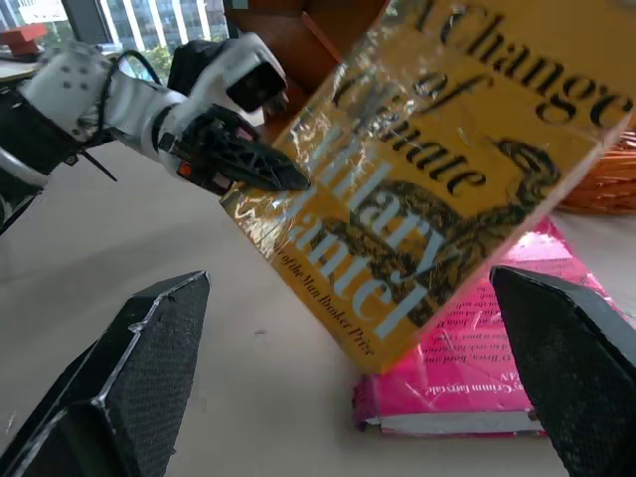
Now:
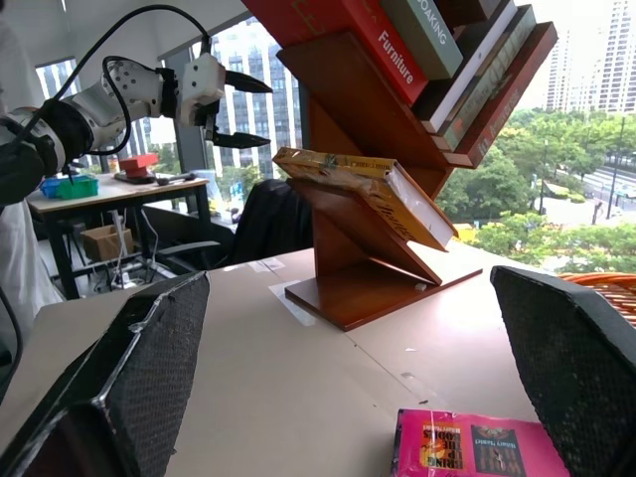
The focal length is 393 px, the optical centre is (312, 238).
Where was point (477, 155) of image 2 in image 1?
out of view
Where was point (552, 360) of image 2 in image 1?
on the gripper
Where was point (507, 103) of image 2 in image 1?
out of view
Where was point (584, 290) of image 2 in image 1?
on the gripper
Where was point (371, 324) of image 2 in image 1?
hidden
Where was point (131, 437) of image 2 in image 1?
on the gripper
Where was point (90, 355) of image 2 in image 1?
on the gripper
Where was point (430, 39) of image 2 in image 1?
out of view
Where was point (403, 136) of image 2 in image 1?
out of view
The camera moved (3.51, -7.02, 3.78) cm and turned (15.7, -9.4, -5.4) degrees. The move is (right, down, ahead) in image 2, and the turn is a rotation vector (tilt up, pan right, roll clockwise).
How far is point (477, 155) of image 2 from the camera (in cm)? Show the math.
Same point in image 1: out of view, so can't triangulate
Depth by eye ≈ 48.3 cm
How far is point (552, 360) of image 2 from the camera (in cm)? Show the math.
Same point in image 1: it moves with the camera, so can't triangulate
Depth by eye ≈ 7.6 cm
